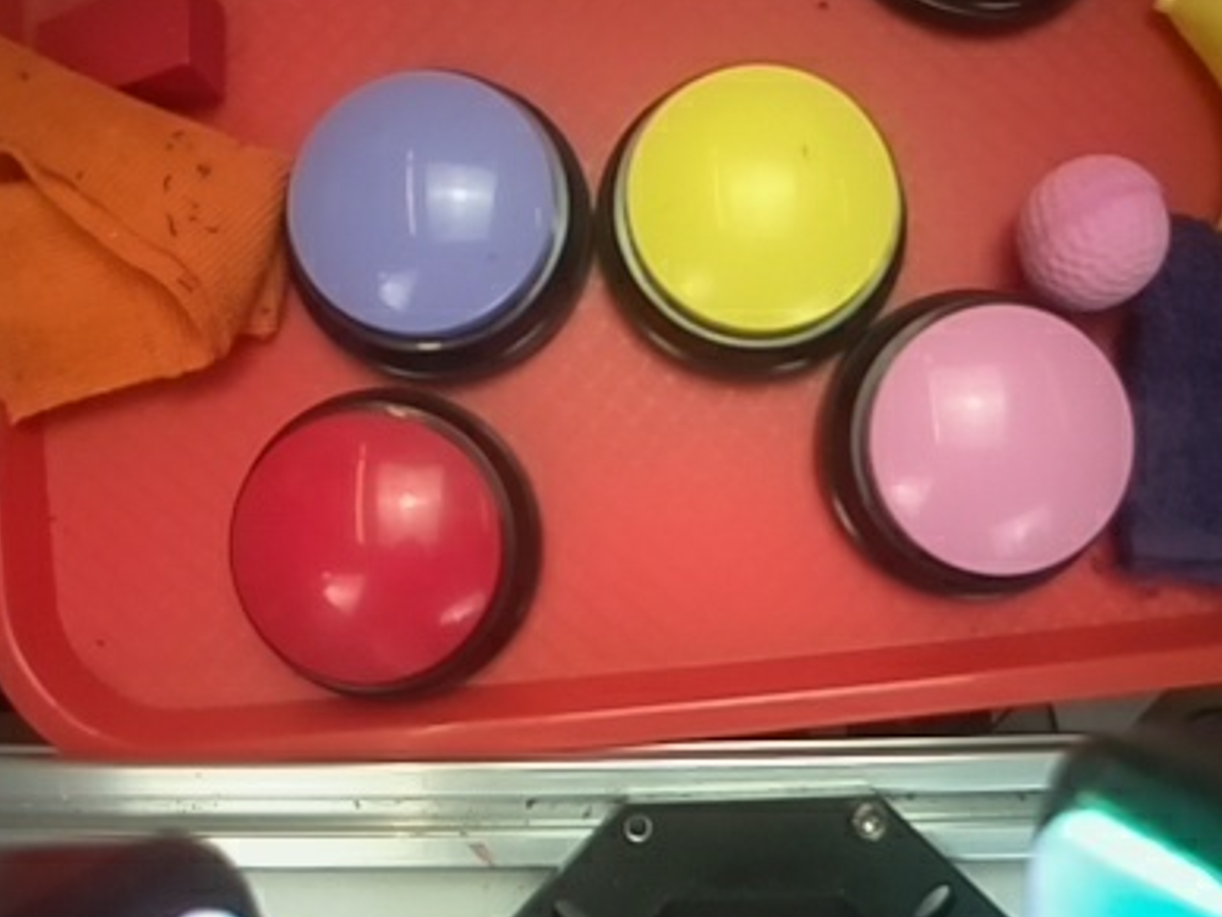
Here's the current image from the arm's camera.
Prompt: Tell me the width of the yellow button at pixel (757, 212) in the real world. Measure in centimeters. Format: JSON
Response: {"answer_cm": 7.9}

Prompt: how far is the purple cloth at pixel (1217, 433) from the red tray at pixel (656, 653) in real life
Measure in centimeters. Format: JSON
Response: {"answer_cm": 17.1}

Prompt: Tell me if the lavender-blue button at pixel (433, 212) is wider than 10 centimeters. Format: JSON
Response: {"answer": false}

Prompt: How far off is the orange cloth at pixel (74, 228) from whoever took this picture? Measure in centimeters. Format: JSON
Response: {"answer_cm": 27.3}

